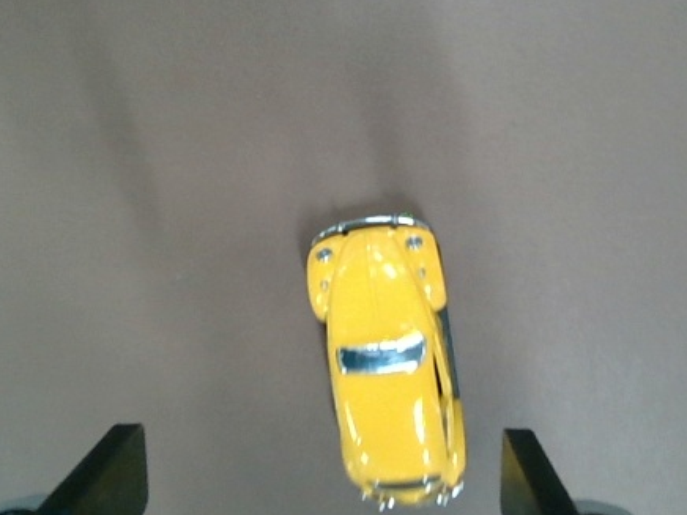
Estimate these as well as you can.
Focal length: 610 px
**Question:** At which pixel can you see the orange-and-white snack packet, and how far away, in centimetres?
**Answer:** not in this picture

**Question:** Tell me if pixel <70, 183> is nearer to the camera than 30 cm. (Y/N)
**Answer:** Y

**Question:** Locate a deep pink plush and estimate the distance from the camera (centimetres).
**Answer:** not in this picture

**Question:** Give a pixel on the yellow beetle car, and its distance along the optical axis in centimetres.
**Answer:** <386, 367>, 20.2 cm

